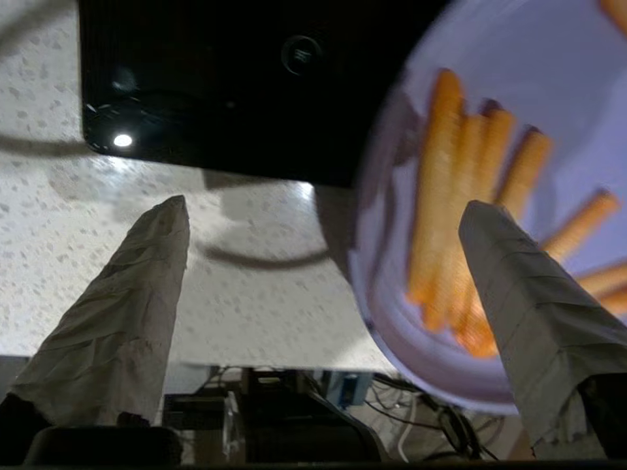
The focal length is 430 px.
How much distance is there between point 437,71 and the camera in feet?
0.52

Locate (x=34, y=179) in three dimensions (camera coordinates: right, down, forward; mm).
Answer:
(-108, -21, 157)

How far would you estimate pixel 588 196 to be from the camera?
0.20m

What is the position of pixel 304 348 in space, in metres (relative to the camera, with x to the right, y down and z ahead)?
(-0.005, 0.059, 0.217)

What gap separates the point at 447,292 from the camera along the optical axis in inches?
7.86

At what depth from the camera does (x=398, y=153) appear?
0.554ft

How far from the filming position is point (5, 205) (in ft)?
0.52

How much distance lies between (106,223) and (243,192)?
2.27 inches

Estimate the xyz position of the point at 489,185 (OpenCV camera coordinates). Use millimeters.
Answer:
(75, -21, 187)

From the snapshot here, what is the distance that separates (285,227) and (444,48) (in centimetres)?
9.2

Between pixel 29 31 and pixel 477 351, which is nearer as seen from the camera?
pixel 29 31

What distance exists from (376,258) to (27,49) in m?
0.15

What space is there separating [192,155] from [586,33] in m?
0.16

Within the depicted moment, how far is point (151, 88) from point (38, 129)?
0.150ft

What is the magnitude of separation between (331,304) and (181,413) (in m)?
1.16

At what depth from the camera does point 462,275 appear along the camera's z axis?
7.72 inches

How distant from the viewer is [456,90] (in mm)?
165

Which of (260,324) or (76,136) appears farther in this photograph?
(260,324)

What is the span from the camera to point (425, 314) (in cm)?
20.4

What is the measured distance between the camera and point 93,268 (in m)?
0.18
